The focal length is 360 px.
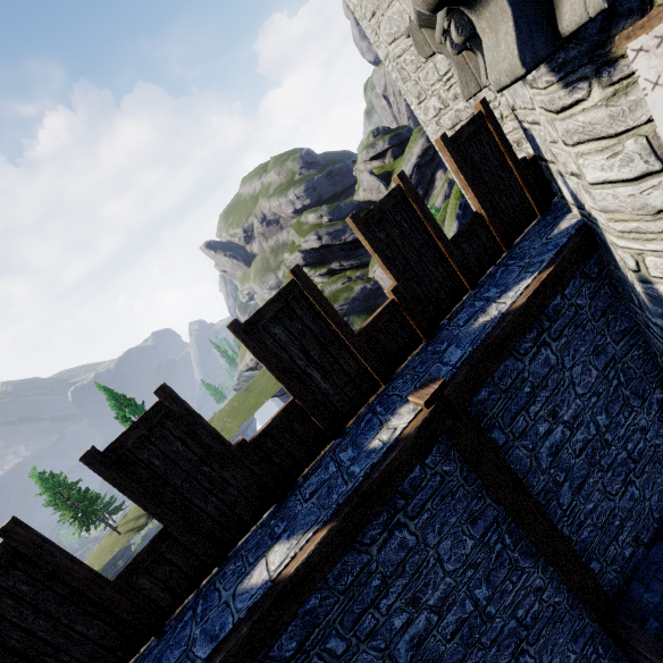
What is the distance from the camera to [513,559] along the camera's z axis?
4.79 meters

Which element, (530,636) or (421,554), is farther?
(530,636)

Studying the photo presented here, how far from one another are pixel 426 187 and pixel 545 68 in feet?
159

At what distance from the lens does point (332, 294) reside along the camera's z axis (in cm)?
5296

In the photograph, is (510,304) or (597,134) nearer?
(597,134)

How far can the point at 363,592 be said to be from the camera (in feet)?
12.9

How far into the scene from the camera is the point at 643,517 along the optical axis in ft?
19.2

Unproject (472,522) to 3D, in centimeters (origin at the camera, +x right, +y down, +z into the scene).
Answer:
(176, 239, 450)

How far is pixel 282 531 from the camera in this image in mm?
4027

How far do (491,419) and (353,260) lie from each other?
50.3 metres

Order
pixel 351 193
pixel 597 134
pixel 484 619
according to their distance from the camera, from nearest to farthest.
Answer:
pixel 597 134 → pixel 484 619 → pixel 351 193

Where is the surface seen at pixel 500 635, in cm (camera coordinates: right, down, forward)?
(223, 402, 475)

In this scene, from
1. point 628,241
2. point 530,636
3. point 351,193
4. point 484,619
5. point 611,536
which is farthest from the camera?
point 351,193

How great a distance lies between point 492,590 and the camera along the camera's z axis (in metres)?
4.67

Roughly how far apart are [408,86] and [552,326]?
24.1 feet

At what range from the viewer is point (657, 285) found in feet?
13.1

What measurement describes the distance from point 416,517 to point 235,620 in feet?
7.01

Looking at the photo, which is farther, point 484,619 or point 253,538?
point 484,619

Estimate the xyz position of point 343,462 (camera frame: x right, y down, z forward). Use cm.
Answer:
(14, 156, 429)

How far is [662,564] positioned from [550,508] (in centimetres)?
251

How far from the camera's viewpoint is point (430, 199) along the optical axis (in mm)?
48435

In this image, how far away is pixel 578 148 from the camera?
145 inches

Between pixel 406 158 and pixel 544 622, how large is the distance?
4926cm
